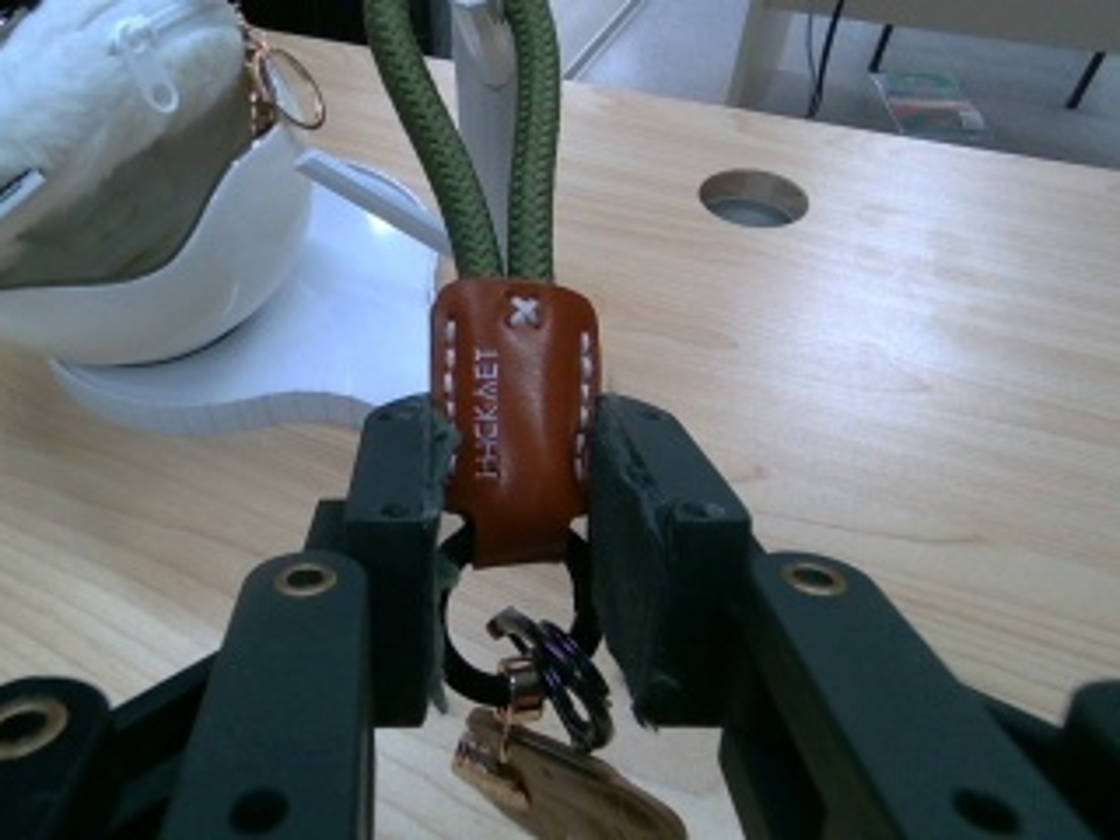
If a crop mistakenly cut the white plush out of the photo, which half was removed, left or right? Left.
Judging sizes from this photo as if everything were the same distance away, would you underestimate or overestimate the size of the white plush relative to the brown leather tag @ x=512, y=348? Underestimate.
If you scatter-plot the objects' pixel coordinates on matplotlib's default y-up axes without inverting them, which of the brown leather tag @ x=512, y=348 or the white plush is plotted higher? The brown leather tag.
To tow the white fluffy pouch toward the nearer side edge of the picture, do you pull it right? No.
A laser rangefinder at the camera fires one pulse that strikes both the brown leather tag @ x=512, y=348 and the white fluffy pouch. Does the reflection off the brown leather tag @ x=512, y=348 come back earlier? Yes.
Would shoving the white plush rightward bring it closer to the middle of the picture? Yes.
